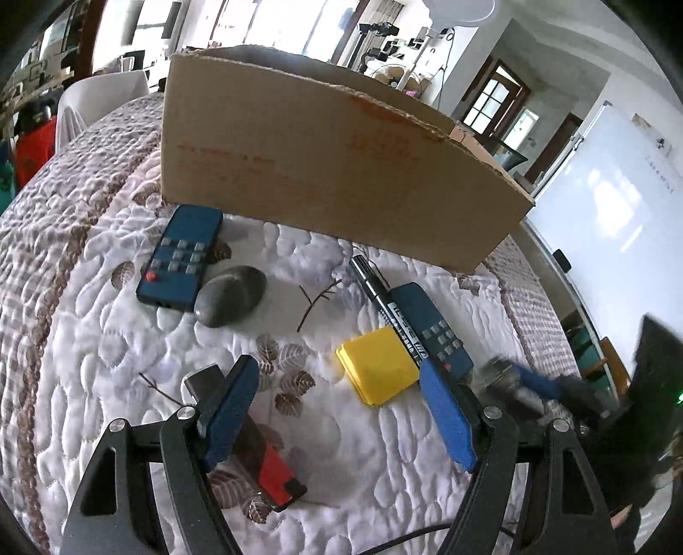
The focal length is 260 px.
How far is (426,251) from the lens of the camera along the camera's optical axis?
243mm

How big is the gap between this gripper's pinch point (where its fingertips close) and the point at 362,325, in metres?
0.056

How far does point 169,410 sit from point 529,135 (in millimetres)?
4371

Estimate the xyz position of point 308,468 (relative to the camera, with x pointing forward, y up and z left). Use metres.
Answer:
(0.113, -0.091, 0.015)

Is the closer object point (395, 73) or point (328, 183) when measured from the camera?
point (328, 183)

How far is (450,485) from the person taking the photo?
0.129 m

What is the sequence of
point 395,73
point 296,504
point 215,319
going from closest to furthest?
point 296,504 → point 215,319 → point 395,73

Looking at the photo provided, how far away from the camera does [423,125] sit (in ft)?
0.469

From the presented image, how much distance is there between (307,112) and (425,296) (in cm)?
16.5

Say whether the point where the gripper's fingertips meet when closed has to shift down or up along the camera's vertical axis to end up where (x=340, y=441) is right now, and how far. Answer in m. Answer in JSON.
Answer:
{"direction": "down", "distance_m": 0.048}

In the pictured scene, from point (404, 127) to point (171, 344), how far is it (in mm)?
194

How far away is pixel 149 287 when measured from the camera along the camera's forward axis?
0.416ft

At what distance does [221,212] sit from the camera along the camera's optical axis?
0.181m

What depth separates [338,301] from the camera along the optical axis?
18.8 centimetres

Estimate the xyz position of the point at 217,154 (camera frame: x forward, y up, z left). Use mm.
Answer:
(152, 95, 84)

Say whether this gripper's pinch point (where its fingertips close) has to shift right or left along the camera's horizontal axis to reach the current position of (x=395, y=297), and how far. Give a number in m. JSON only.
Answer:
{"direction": "right", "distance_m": 0.044}

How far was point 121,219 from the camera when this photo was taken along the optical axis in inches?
5.94

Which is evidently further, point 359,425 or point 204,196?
point 204,196

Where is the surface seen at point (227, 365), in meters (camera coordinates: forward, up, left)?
(0.131, -0.041, 0.061)

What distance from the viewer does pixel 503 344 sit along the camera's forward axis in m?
0.244

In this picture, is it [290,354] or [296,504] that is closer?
[296,504]

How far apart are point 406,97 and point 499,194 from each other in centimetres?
21.7

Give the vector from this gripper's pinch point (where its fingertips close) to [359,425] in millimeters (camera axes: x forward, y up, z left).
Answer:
(7, -43, -13)

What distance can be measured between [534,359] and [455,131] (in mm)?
343

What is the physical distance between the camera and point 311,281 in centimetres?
18.9

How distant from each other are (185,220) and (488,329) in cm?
29.9

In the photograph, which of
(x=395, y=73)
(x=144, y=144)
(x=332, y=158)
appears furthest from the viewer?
(x=395, y=73)
